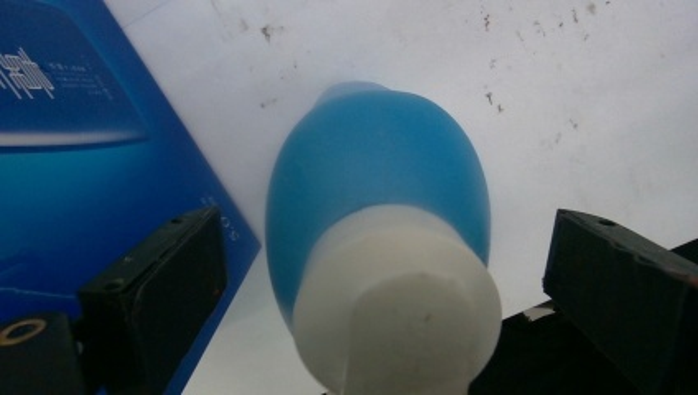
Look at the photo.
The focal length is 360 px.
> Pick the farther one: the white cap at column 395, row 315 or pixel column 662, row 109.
pixel column 662, row 109
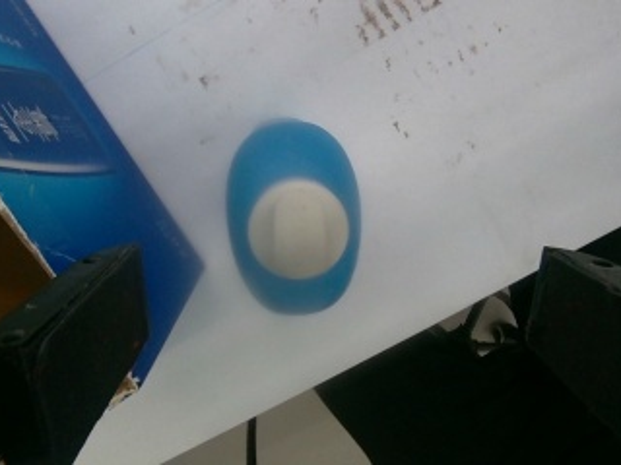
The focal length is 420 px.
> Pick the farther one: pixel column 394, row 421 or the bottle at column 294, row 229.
pixel column 394, row 421
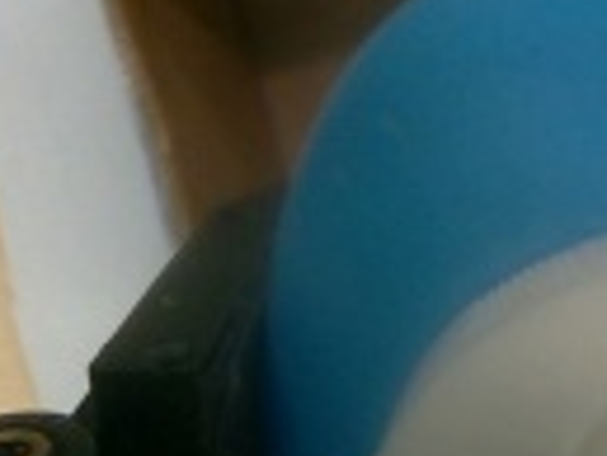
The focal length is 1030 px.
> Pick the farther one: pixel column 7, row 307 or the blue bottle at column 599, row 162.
pixel column 7, row 307
